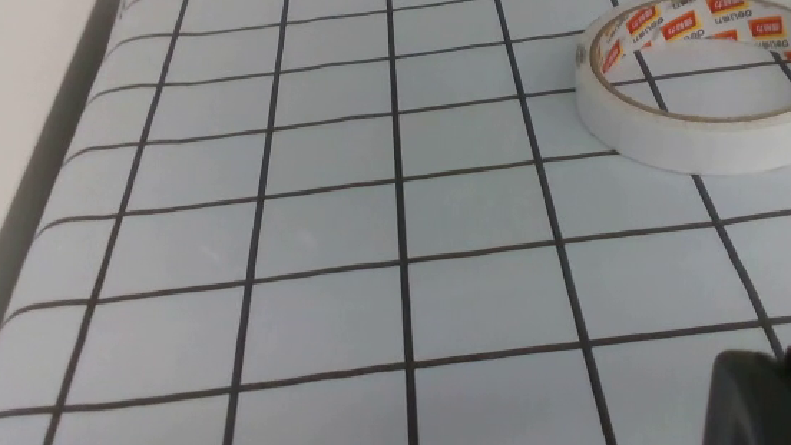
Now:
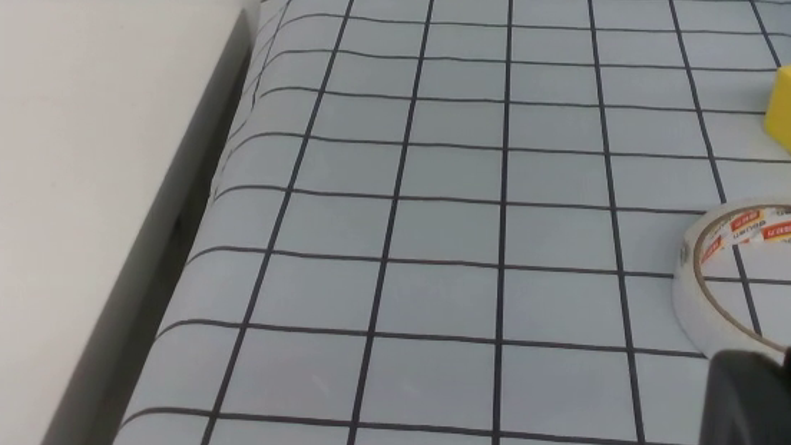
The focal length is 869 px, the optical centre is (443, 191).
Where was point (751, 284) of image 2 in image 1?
[657, 80]
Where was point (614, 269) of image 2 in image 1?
[514, 94]
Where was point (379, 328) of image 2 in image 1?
[269, 192]
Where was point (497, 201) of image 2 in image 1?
[386, 57]
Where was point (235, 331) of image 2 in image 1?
[111, 222]
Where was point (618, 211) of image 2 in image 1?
[513, 43]
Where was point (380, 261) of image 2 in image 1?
[264, 131]
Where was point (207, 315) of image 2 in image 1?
[77, 212]
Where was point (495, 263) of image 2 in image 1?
[388, 112]
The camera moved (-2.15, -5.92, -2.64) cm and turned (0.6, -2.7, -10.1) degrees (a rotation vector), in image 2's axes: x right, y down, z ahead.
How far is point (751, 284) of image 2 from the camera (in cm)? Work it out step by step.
In image 1: (657, 80)
Lens distortion: small
Corrected for the turn = (657, 80) rotated by (-0.6, 2.7, 10.1) degrees = (716, 131)
Shift in y = 131 - 284 = -153 px
Pixels from centre = 131 - 191 = -60 px
Depth = (focal length * move down - pixels from centre * move ahead) / shift = (869 * (-5.92) - (-60) * (-2.64)) / (-153) = (-5144.48 - 158.4) / (-153) = -5302.88 / (-153) = 34.7 cm
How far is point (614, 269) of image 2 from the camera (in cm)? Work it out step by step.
In image 1: (514, 94)
Lens distortion: small
Corrected for the turn = (514, 94) rotated by (-0.6, 2.7, 10.1) degrees = (570, 120)
Shift in y = 120 - 269 = -149 px
Pixels from centre = 120 - 191 = -71 px
Depth = (focal length * move down - pixels from centre * move ahead) / shift = (869 * (-5.92) - (-71) * (-2.64)) / (-149) = (-5144.48 - 187.44) / (-149) = -5331.92 / (-149) = 35.8 cm
